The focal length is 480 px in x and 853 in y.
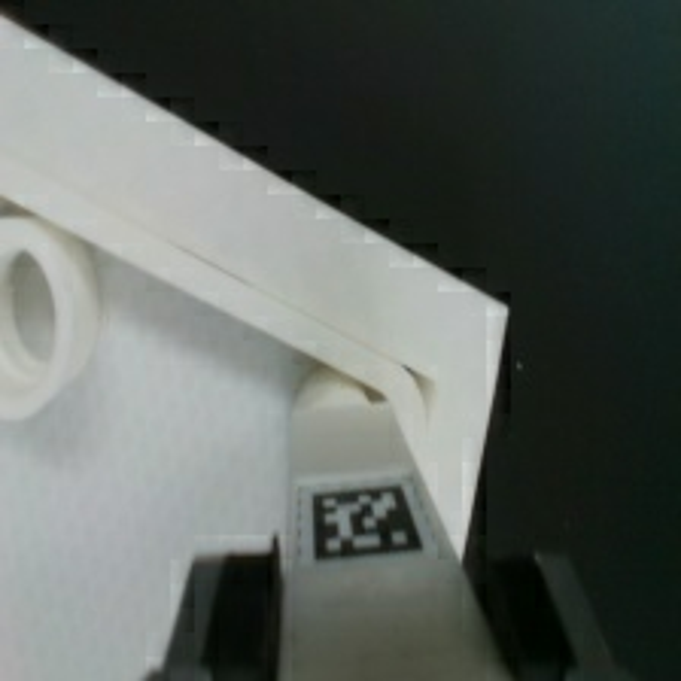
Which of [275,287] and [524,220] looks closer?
[275,287]

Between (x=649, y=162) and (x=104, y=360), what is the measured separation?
21.3cm

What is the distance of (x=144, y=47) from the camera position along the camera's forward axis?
165 mm

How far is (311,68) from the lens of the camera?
0.173m

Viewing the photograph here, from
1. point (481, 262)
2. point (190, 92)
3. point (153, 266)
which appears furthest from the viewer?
point (481, 262)

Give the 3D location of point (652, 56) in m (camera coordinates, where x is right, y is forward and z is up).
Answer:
(0.122, 0.191, 0.062)

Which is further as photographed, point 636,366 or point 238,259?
point 636,366

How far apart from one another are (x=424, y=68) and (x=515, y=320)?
0.219ft

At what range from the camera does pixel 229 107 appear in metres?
0.170

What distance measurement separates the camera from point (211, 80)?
0.554 feet

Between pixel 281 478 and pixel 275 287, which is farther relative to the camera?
pixel 281 478

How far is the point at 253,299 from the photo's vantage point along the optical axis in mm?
151

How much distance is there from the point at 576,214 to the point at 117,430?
0.181m

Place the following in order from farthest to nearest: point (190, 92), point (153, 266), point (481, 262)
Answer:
1. point (481, 262)
2. point (190, 92)
3. point (153, 266)

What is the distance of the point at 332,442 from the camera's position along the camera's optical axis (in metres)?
0.118

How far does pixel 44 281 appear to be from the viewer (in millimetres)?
164

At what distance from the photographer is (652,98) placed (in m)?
0.192

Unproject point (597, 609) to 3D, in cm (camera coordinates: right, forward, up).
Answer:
(10.9, 20.9, -6.7)

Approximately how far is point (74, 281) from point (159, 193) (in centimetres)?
3.2

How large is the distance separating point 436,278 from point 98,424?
0.122 metres

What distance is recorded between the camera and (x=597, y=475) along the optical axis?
0.203 metres

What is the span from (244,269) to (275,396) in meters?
0.039

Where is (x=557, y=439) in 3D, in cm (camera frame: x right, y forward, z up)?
(8.8, 19.9, -2.4)
